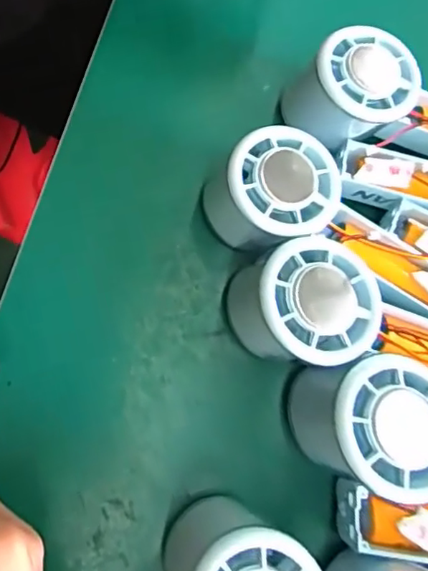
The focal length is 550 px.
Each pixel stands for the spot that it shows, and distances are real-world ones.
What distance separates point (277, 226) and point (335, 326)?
5.1cm

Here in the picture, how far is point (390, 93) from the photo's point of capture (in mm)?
303

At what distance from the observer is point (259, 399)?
322mm

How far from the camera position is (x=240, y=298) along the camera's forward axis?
0.320 metres

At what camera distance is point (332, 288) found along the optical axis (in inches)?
10.66

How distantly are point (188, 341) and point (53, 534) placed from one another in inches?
4.54

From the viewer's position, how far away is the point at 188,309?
1.055ft

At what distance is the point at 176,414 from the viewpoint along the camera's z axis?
1.023 ft

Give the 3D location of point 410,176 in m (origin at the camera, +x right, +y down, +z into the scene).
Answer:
(0.105, -0.064, 0.320)

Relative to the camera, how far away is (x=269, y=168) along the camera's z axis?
0.275m

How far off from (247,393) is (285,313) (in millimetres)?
70

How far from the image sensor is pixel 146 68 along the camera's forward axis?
0.362 metres

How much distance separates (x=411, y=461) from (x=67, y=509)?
0.162 m

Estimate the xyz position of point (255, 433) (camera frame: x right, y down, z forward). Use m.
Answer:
(0.018, 0.071, 0.319)

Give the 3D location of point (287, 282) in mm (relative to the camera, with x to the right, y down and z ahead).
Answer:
(32, -5, 270)

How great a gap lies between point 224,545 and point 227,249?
14.5cm

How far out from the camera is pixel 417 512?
0.297m

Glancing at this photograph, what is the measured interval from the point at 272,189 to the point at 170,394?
12.3 centimetres
